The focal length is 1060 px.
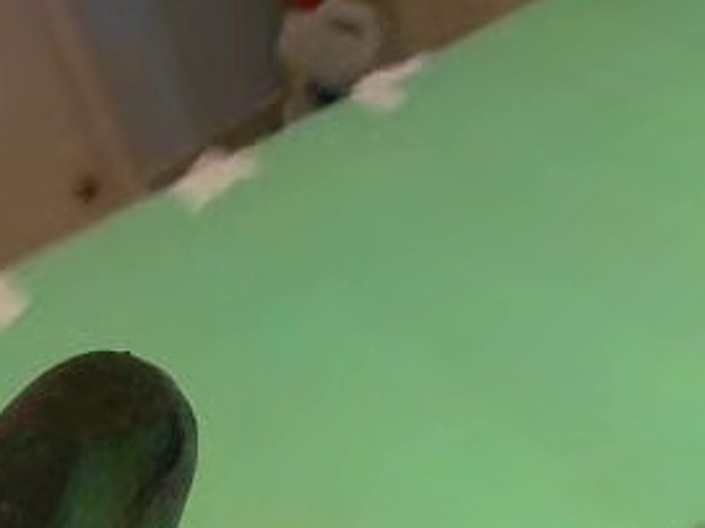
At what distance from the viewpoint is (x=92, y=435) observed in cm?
8.0

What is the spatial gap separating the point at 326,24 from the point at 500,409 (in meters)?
0.868

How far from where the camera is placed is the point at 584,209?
49.1cm

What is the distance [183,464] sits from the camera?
9.5 centimetres

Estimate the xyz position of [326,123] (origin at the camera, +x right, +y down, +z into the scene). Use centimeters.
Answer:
(-1.4, -8.0, 61.9)

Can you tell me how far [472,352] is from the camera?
43.2 centimetres

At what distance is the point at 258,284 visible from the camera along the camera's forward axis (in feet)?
1.661

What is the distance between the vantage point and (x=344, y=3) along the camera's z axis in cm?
119.3

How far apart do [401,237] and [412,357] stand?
0.087 meters

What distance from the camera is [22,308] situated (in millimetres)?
540

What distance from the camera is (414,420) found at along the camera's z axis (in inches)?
16.11

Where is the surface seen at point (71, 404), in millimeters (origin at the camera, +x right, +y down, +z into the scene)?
(-23, 11, 85)

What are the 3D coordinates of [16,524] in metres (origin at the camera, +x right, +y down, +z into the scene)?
(-0.022, 0.017, 0.068)

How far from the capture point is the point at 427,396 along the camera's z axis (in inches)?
16.45
